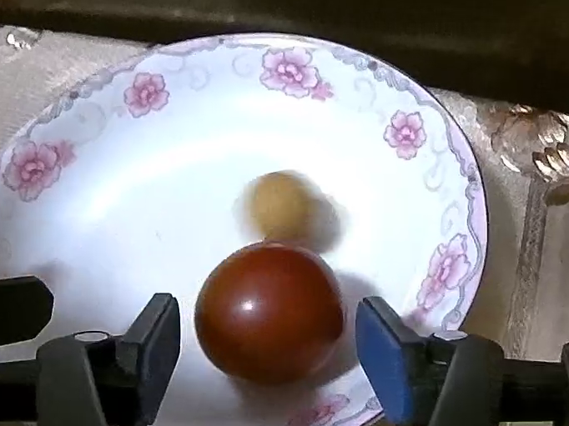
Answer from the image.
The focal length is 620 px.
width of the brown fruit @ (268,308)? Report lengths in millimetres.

39

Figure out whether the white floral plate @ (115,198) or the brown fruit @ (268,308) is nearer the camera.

brown fruit

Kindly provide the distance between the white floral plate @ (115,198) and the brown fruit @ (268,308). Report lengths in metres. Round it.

0.11

